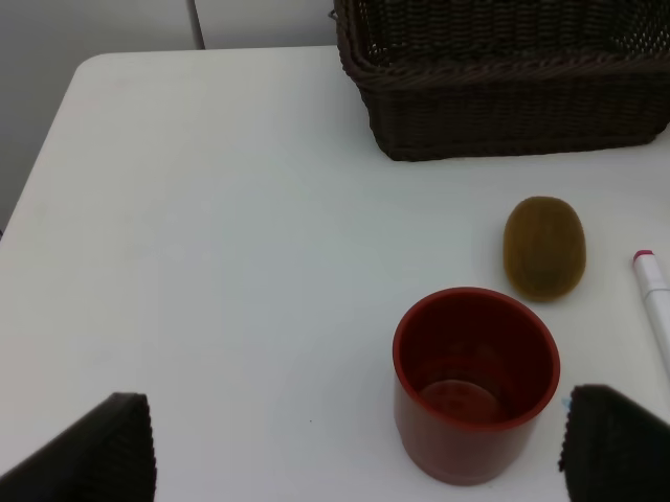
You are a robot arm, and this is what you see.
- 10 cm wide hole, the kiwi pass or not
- yes
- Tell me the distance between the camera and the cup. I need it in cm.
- Around 39.8 cm.
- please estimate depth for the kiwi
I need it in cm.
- Somewhere near 43.9 cm.
